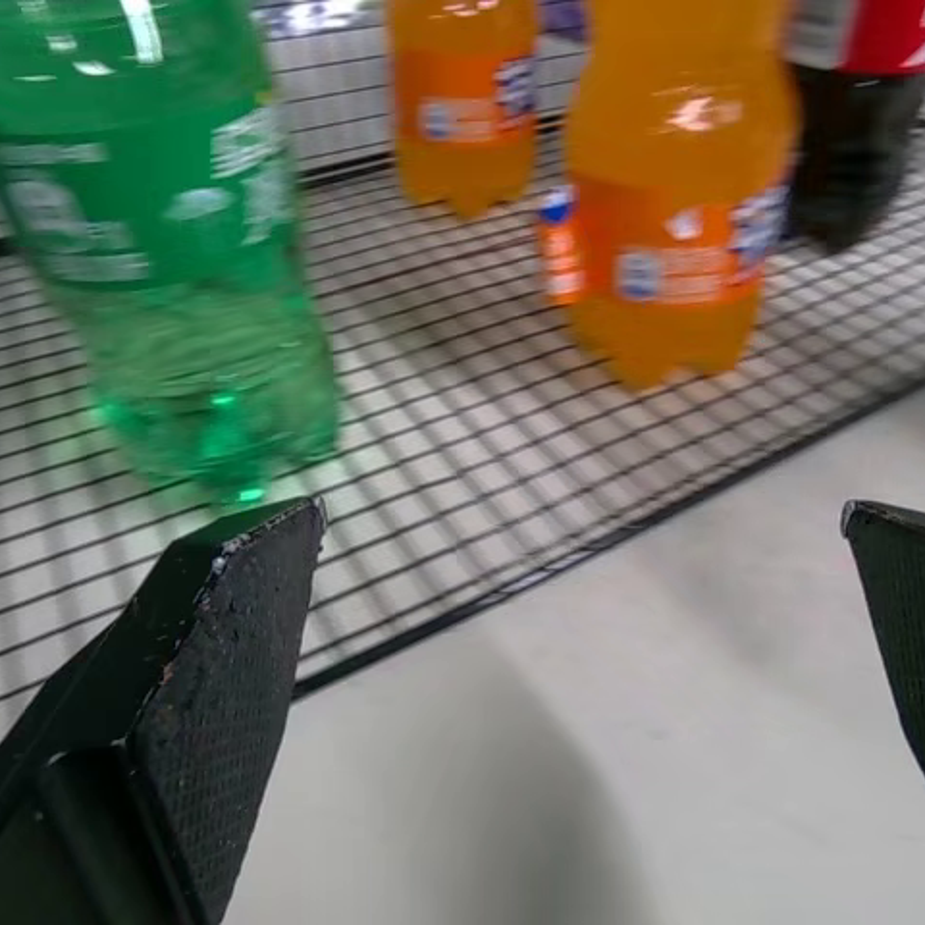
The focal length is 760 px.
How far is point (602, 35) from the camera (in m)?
0.196
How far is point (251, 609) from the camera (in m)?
0.080
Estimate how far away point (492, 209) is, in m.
0.345
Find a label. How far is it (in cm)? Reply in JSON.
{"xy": [451, 97], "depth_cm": 29.6}
